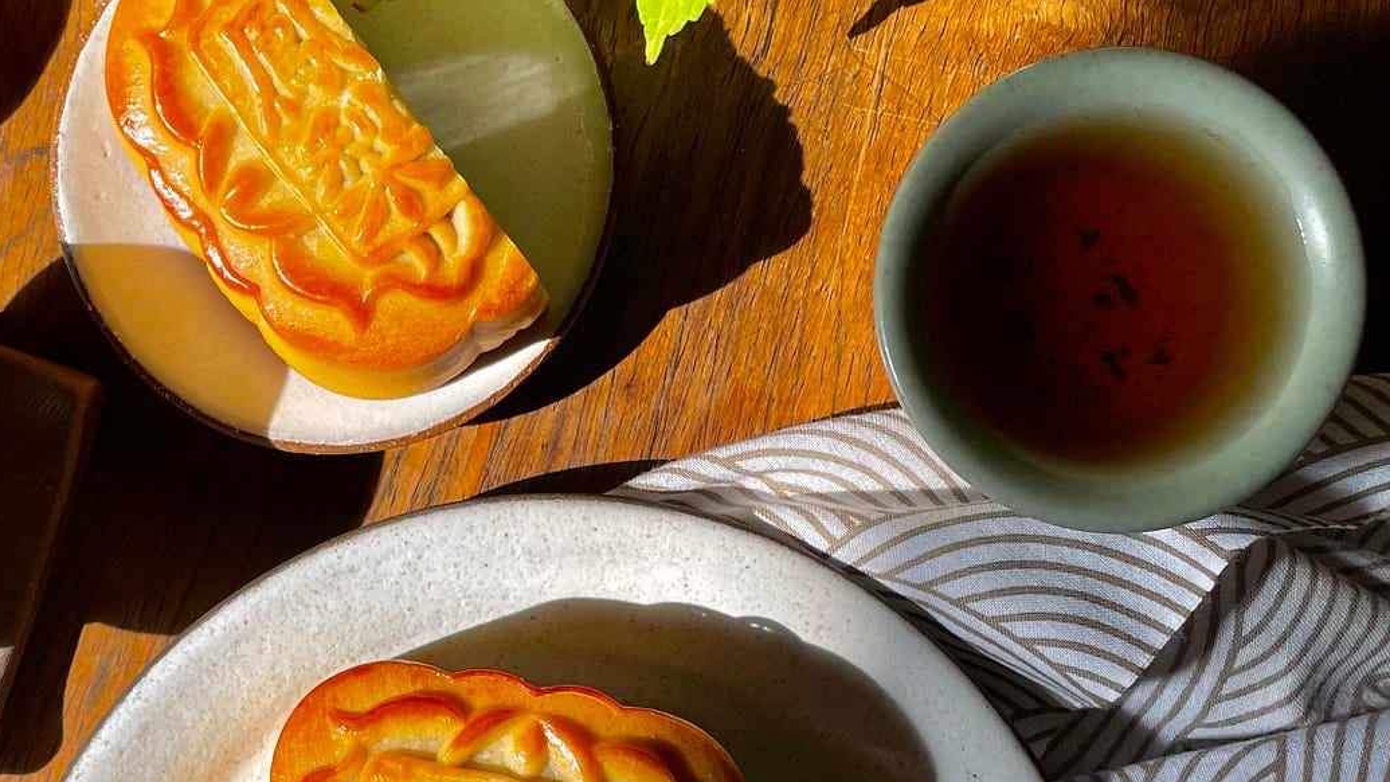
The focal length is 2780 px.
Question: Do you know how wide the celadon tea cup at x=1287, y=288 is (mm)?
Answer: 73

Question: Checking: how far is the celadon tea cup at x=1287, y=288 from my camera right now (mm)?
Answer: 421

